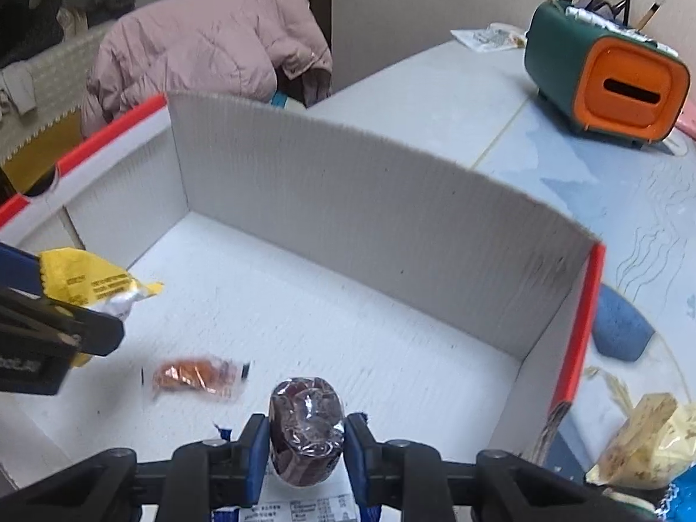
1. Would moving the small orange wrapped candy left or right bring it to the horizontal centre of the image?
right
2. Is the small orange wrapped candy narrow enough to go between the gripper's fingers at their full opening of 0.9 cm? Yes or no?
no
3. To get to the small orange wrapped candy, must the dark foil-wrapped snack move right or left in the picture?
left
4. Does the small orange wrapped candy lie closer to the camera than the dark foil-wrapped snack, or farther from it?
farther
